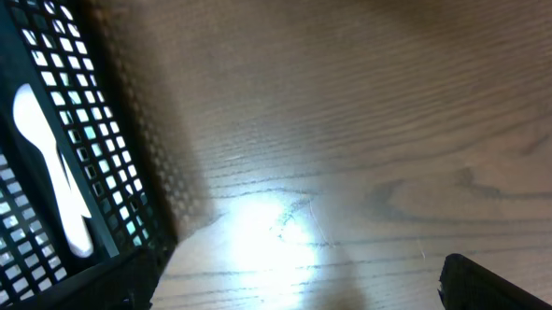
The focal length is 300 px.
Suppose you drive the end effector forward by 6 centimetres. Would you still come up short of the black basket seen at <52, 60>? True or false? true
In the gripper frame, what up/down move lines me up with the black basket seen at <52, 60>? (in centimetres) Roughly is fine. Go 5 centimetres up.
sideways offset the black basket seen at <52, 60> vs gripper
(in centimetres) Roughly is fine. Probably 15 centimetres left.
